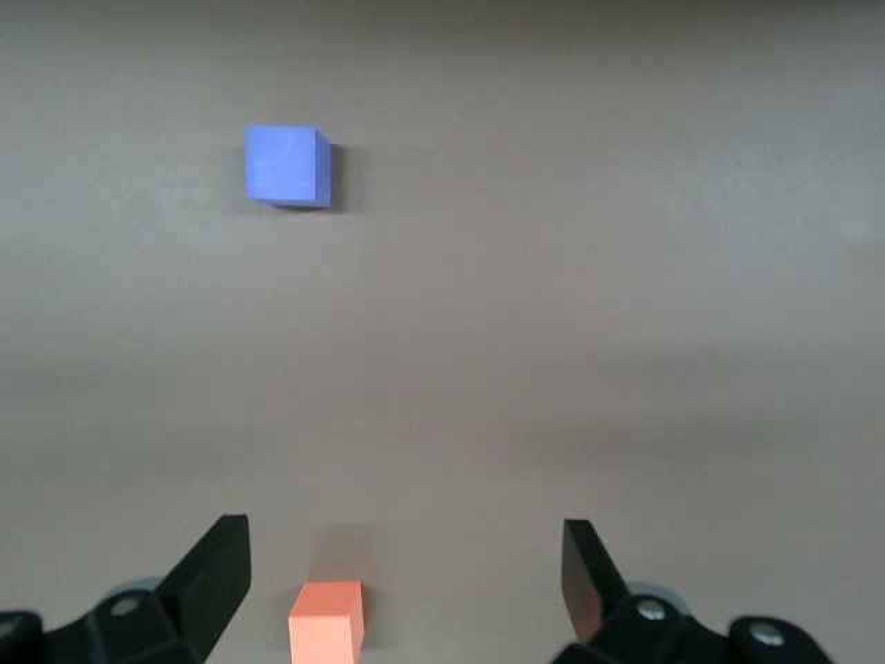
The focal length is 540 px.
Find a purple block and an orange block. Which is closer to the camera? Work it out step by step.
Purple block: pixel (288, 166), depth: about 44.8 cm
Orange block: pixel (327, 620), depth: about 52.2 cm
Depths: 44.8 < 52.2
Closer to the camera: purple block
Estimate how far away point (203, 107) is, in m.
0.502
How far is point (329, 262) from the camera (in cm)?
52.2
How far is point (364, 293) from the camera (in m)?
0.526
